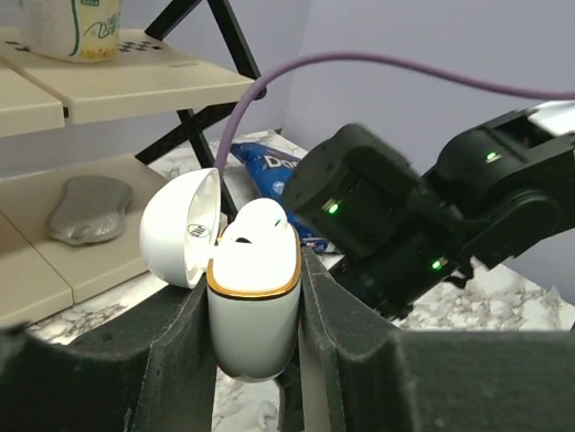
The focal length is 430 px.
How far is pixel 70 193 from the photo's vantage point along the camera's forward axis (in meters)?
0.57

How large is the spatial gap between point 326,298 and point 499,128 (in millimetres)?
239

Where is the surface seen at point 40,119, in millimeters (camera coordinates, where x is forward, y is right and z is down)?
(336, -197, -77)

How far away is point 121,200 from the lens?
0.58 metres

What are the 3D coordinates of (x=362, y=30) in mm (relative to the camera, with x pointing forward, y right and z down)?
(856, 150, -372)

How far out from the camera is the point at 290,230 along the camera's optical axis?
122 mm

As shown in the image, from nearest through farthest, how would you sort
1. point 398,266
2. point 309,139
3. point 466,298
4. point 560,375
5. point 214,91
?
1. point 560,375
2. point 398,266
3. point 214,91
4. point 466,298
5. point 309,139

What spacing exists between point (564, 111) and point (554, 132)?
0.03m

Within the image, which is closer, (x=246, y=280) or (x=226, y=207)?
(x=246, y=280)

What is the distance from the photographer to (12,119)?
32.0cm

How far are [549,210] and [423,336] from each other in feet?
0.81

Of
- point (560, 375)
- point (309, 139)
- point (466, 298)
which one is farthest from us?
point (309, 139)

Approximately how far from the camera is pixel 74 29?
43.6cm

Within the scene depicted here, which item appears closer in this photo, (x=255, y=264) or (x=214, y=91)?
(x=255, y=264)

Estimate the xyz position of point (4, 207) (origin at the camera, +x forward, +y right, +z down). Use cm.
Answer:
(54.0, -36.1, -1.1)

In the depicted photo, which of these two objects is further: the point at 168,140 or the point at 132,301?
the point at 168,140

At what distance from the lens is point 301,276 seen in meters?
0.11

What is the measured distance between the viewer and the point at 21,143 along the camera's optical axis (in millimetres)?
616

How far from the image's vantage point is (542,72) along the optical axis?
0.67 meters

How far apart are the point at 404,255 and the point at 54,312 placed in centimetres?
36.7

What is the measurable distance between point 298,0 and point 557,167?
0.79 metres

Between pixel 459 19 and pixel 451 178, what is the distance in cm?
58.4

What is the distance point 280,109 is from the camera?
1034 millimetres
